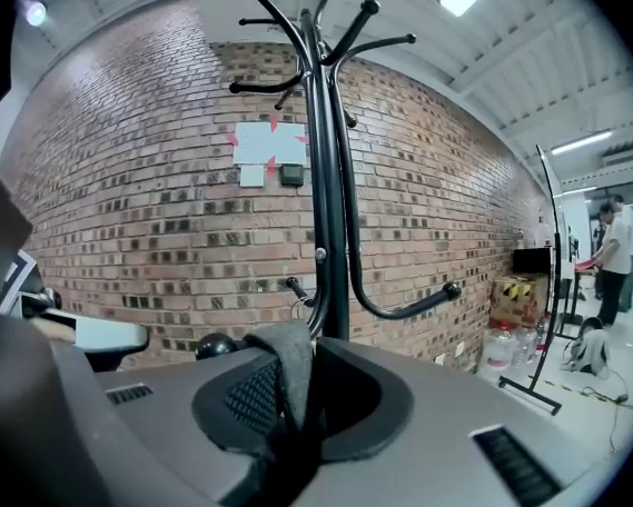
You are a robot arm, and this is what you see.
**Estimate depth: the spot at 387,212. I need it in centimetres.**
70.5 cm

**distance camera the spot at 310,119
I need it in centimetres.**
18.0 cm

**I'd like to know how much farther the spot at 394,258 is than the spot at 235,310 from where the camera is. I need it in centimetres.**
15.5 cm

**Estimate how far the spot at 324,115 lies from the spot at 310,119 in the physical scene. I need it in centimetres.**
2.1 cm

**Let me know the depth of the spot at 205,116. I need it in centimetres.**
51.7 cm

